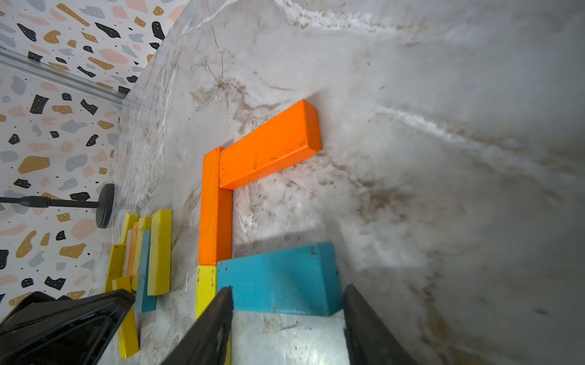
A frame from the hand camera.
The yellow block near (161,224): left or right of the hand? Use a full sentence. Relative to the gripper, the yellow block near (161,224) is on the left.
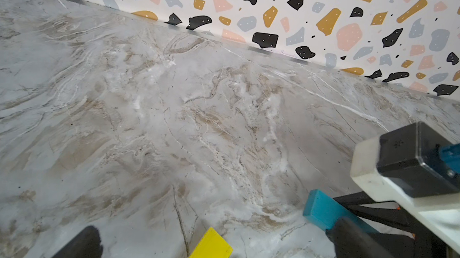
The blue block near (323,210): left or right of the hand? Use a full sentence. Relative to the gripper, the blue block near (323,210) is on the right.
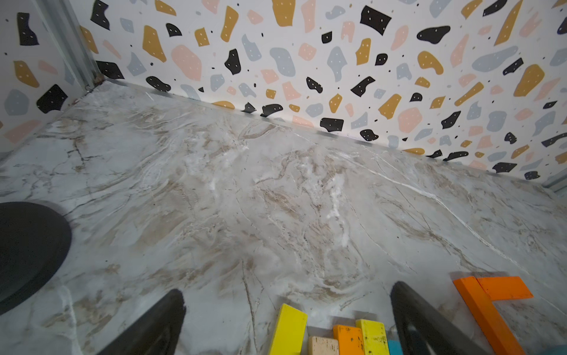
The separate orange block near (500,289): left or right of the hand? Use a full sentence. Relative to the gripper, the separate orange block near (500,289) is on the right.
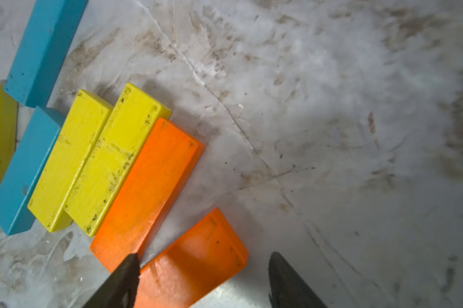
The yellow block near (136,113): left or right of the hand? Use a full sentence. Relative to the gripper, the yellow block near (136,113) is on the left.
